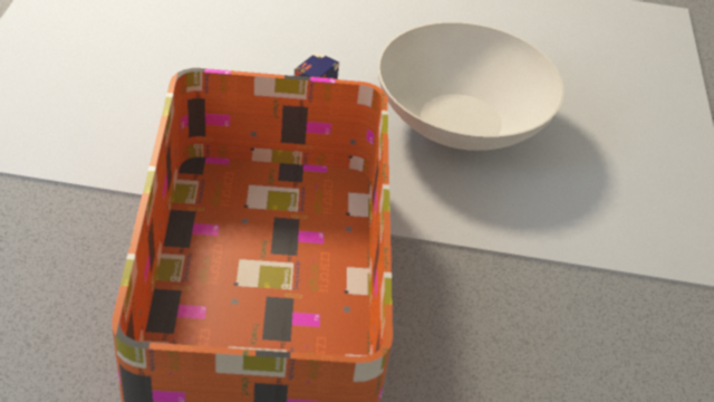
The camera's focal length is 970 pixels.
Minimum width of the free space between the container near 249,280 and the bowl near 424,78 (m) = 0.028 meters
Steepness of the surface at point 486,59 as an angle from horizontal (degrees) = 48°
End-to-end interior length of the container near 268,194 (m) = 0.227 meters
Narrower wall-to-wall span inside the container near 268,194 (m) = 0.138 meters
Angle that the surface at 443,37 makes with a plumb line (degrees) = 28°
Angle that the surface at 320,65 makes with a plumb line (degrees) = 90°
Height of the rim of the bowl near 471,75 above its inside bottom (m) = 0.044 meters
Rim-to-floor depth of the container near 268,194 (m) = 0.077 meters
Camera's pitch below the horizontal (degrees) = 44°
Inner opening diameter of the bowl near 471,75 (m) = 0.139 meters
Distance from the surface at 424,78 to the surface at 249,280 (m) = 0.248 meters
